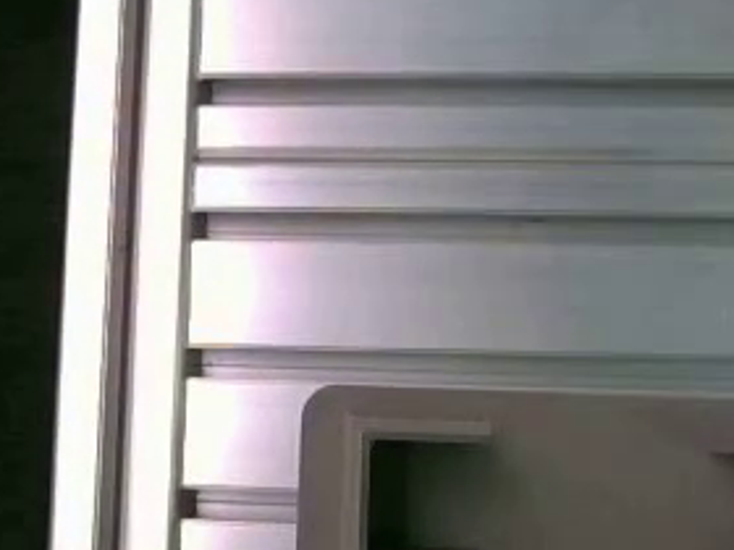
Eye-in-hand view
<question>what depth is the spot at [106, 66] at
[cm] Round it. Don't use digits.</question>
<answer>thirty centimetres</answer>
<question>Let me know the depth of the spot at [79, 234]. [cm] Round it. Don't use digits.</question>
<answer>thirty centimetres</answer>
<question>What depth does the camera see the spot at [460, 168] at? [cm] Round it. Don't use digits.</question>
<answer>thirty centimetres</answer>
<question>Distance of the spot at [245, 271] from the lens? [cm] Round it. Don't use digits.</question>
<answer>thirty centimetres</answer>
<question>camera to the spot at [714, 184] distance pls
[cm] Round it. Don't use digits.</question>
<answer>thirty centimetres</answer>
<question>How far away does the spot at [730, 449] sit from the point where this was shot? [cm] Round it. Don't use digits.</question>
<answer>twenty-seven centimetres</answer>
